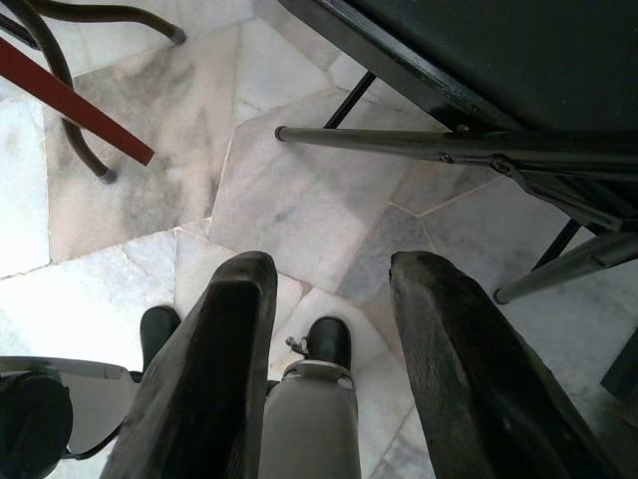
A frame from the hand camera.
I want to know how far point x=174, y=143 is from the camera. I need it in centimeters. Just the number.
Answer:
69.1
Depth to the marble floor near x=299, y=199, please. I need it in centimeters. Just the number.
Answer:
66.7
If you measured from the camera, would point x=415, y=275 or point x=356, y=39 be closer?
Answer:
point x=415, y=275
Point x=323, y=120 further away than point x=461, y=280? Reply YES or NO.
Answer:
YES
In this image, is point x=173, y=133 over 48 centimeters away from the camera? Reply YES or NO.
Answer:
YES
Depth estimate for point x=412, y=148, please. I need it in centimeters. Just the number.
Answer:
31.8
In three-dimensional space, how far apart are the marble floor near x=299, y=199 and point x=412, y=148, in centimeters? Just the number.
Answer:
36.5
